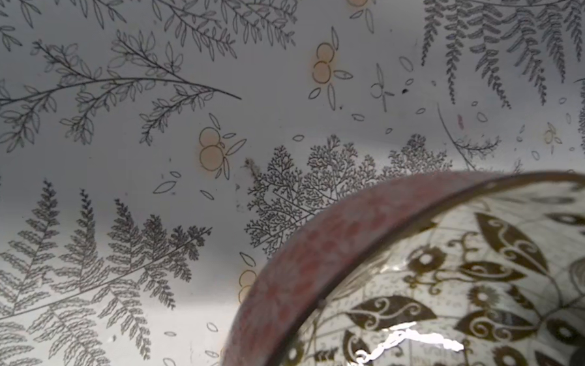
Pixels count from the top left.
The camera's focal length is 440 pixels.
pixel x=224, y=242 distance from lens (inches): 7.2
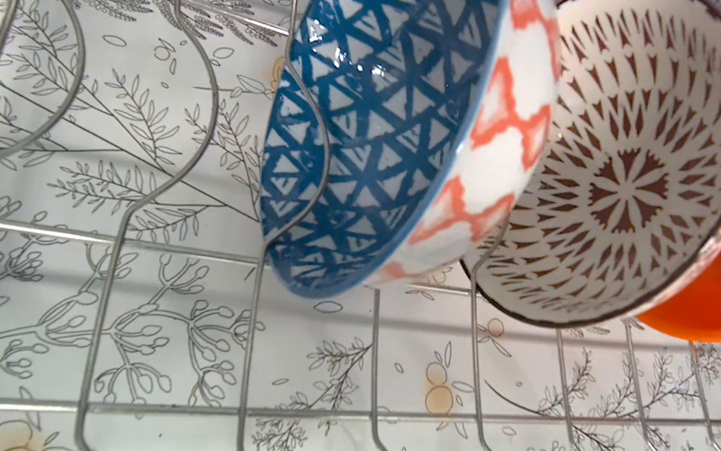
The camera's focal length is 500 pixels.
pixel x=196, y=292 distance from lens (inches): 7.6
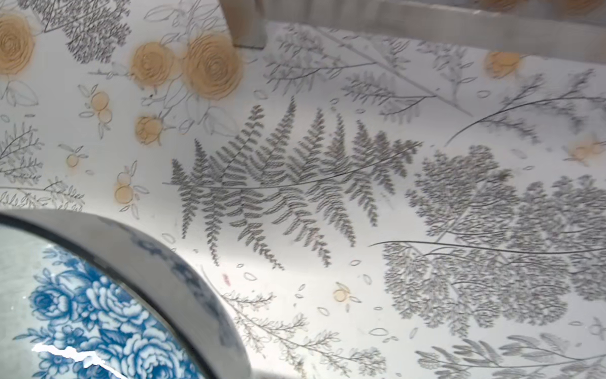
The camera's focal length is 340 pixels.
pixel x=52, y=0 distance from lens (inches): 8.5
